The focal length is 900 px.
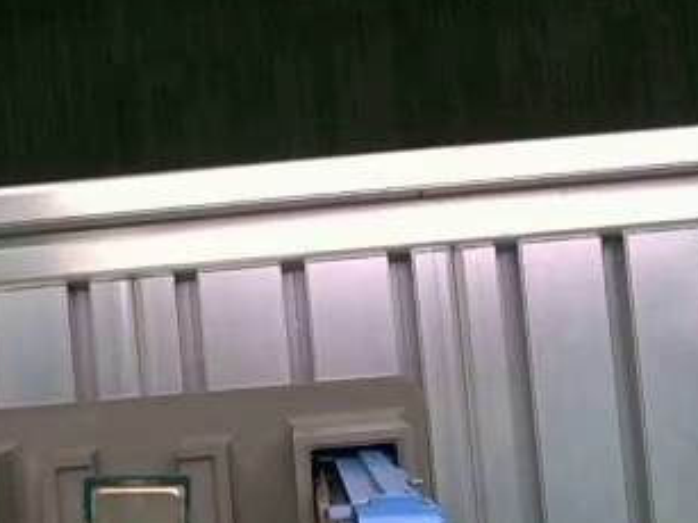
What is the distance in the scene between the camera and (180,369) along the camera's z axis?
32.4 cm

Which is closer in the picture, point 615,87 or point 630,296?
point 630,296

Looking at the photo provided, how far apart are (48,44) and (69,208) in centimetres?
91.4

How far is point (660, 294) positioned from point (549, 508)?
0.292 ft

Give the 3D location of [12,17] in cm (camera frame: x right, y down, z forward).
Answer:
(-43.4, -31.4, 115.7)

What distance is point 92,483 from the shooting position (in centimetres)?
30.3

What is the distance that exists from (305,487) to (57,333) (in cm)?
10.9

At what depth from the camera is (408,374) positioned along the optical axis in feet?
1.086

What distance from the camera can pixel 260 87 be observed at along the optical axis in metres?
1.165

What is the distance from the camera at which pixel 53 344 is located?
12.71 inches

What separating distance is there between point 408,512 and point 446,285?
163 millimetres

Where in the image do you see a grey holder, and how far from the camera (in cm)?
[271, 440], 31.7 cm

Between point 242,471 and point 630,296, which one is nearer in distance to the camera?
point 242,471

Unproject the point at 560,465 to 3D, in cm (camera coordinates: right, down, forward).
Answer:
(7.7, 7.5, 32.9)

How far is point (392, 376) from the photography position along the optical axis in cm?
32.4

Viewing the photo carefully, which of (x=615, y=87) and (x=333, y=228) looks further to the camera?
(x=615, y=87)

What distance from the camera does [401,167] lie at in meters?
0.335

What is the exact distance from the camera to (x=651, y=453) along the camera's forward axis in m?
0.331
